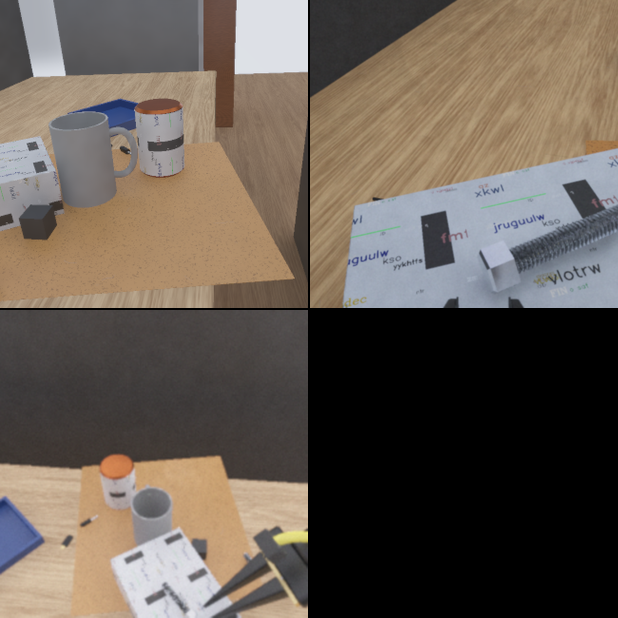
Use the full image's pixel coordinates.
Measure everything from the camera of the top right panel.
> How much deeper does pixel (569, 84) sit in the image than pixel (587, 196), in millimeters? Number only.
247
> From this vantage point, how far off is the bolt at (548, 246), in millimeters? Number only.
156
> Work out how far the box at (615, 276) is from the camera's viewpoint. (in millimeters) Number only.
154
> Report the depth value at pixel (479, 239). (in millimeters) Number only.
181
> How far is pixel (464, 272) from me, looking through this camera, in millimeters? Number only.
167
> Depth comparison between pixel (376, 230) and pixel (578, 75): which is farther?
pixel (578, 75)
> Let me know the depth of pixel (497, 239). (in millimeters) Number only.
179
